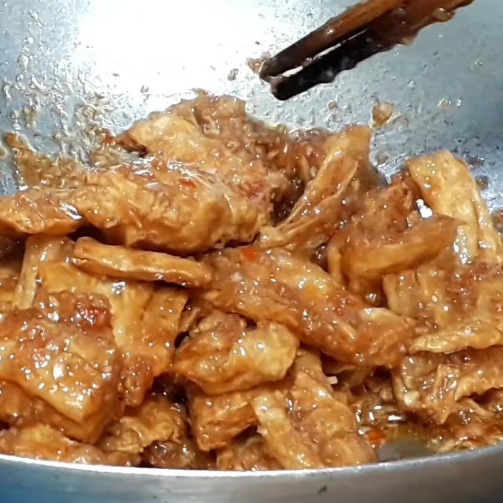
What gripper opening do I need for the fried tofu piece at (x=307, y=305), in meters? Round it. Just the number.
0.02
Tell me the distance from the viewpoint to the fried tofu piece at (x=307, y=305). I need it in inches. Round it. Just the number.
14
